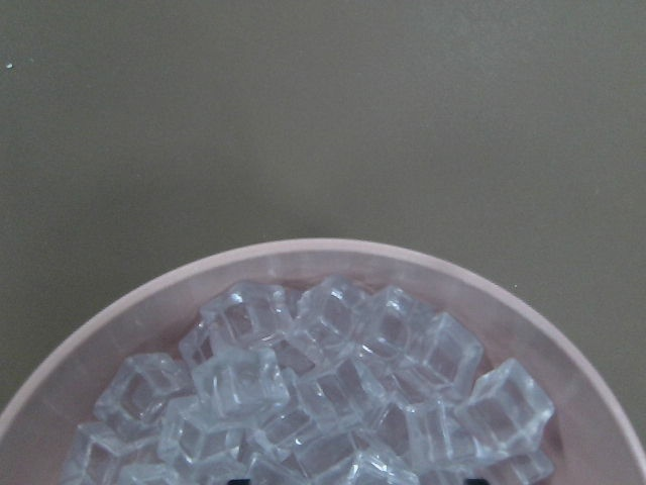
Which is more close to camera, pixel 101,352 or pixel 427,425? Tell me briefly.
Pixel 101,352 is closer to the camera.
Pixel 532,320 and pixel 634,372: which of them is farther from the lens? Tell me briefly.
The farther one is pixel 634,372.
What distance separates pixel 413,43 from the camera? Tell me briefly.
About 24.0 centimetres.
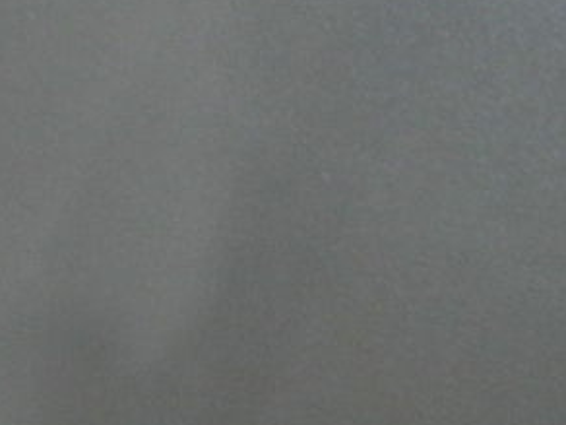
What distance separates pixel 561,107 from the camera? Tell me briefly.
About 16.3 centimetres.
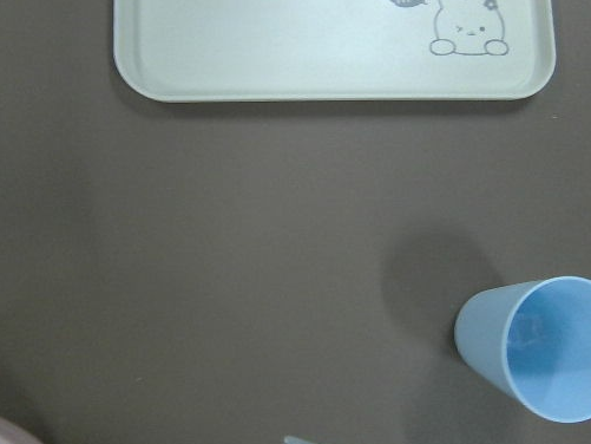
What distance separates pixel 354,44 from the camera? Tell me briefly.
About 34.8 centimetres.
